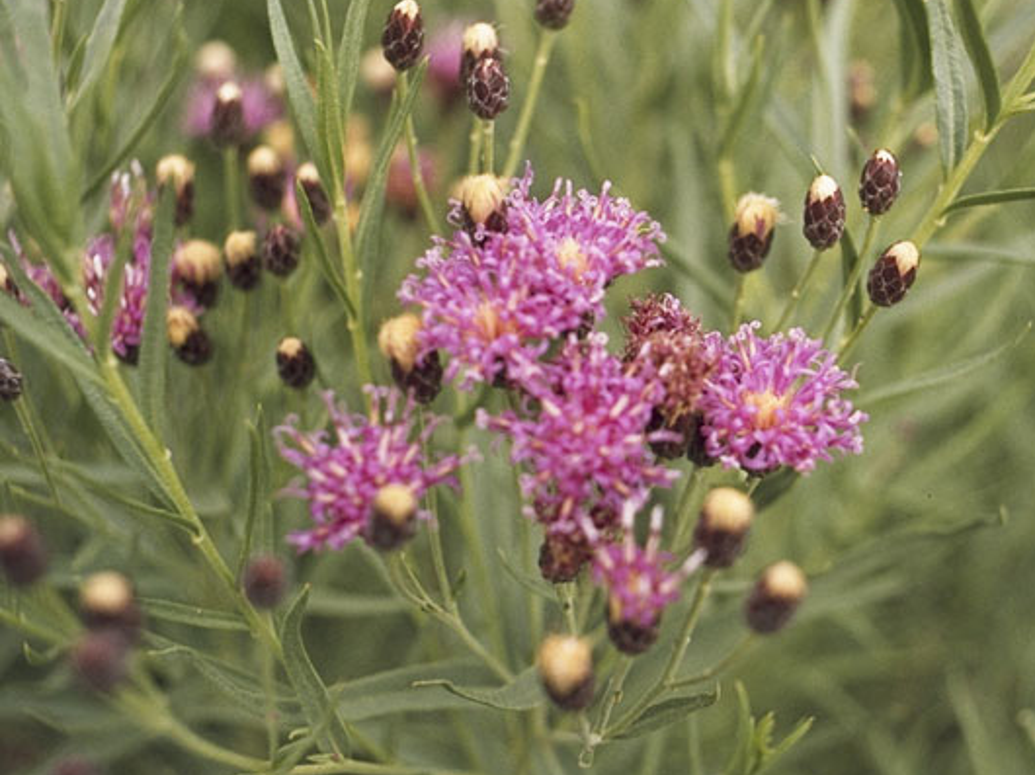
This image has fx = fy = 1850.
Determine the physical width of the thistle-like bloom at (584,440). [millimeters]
23mm
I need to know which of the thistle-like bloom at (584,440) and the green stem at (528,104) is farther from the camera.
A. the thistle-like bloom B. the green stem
B. the green stem
